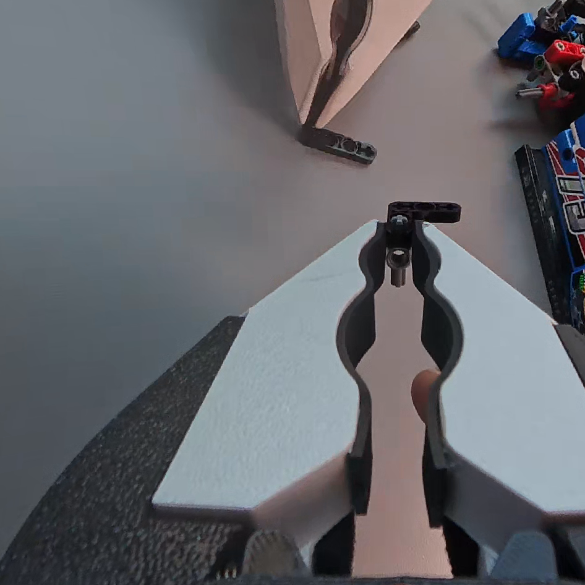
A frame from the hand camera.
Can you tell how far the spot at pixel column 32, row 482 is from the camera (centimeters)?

14.6 centimeters

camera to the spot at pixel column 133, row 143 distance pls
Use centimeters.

17.8 centimeters

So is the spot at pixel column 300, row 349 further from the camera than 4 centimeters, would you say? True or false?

true

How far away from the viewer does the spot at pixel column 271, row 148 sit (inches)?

7.4 inches

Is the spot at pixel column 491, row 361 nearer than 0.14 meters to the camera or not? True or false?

true

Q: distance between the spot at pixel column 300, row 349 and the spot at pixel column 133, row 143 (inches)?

4.6 inches

